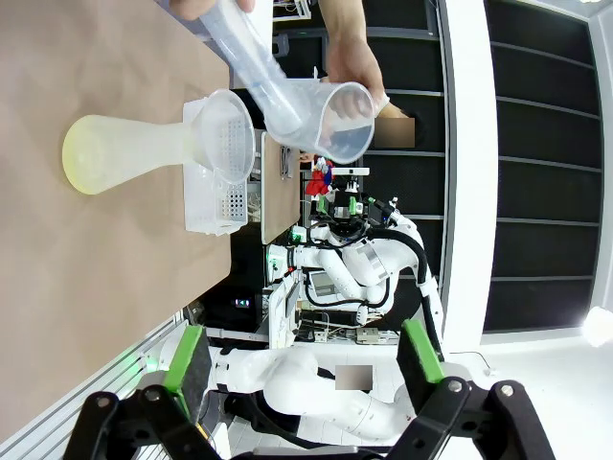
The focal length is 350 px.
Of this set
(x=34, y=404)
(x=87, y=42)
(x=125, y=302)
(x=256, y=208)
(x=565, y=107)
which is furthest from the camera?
(x=565, y=107)

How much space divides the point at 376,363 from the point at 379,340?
1.786ft

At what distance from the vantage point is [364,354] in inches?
172.36

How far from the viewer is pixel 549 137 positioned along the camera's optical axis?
12.915 feet

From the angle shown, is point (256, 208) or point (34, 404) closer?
point (34, 404)

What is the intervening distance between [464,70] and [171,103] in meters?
4.566

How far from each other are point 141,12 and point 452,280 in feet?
15.261

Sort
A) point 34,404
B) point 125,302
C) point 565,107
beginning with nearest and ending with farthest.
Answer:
1. point 34,404
2. point 125,302
3. point 565,107

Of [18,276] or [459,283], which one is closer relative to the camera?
[18,276]

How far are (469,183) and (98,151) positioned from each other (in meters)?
4.539

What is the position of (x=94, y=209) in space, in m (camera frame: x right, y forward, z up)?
(-0.286, 0.411, 0.037)

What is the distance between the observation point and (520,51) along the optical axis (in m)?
3.786

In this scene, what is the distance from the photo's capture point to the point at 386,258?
74.7 cm

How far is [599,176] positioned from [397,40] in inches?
147.60

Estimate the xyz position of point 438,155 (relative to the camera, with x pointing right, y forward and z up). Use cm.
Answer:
(183.2, 443.7, 111.6)

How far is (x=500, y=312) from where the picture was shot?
4538 mm

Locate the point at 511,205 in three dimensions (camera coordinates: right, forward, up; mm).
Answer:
(2875, 4210, 436)

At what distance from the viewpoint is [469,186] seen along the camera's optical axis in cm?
417.1

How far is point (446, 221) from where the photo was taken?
4.476 m

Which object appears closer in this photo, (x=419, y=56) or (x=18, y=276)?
(x=18, y=276)

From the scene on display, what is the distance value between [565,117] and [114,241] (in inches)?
220.01

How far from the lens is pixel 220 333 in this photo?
2.018 metres

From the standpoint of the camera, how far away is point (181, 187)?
669mm
